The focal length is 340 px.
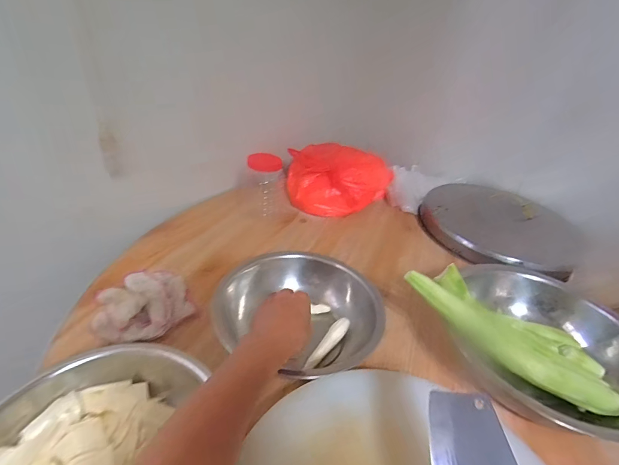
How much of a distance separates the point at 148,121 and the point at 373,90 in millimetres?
672

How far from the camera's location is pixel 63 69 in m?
0.580

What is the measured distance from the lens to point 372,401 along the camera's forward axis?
458mm

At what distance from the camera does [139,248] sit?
2.445ft

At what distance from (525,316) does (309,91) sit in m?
0.898

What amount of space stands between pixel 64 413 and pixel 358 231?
2.250 ft

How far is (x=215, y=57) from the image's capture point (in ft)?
3.457

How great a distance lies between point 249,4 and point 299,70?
0.228m

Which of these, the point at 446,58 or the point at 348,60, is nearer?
the point at 446,58

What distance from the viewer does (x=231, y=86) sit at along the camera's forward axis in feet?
3.650

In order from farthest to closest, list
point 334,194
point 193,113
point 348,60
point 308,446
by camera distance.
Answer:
point 348,60 → point 334,194 → point 193,113 → point 308,446

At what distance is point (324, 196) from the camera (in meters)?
0.941

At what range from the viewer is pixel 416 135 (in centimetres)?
111.2

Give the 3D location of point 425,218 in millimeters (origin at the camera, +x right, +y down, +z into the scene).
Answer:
(329, -40, 955)

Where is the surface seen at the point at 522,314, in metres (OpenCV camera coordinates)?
(0.401, 0.154, 0.638)

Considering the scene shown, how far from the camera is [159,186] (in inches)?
30.89

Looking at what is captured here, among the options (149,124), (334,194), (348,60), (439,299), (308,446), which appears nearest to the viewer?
(308,446)

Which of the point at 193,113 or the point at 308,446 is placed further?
the point at 193,113

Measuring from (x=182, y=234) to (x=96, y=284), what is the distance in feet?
0.712

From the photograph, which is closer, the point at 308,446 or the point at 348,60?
the point at 308,446

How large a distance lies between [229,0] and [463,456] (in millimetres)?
1158

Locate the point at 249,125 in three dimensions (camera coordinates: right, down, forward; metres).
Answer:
(-0.209, -0.376, 1.189)

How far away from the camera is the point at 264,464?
0.378 metres
